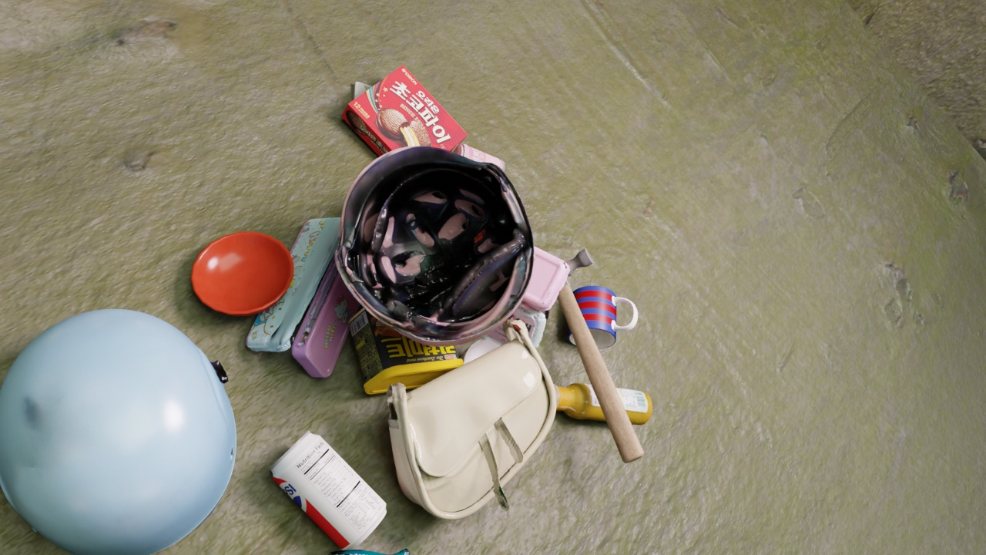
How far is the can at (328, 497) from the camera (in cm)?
82.2
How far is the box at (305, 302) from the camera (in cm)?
93.8
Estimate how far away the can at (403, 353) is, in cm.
93.8
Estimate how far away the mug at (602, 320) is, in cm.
111.2
